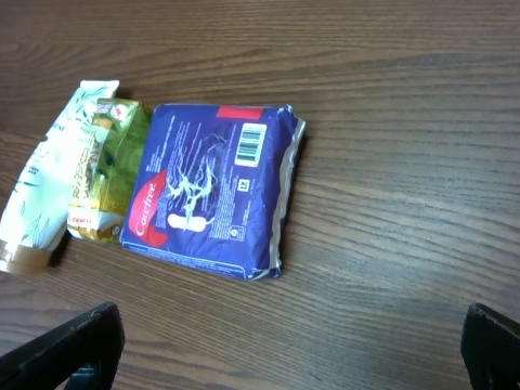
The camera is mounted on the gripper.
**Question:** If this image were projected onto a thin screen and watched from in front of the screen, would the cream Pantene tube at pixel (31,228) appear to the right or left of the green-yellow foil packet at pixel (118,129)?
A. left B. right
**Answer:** A

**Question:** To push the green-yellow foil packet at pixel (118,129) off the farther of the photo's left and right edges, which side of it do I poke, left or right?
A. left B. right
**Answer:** A

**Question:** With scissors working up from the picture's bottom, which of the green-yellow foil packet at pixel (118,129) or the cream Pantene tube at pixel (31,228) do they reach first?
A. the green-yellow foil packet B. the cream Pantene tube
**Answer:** B

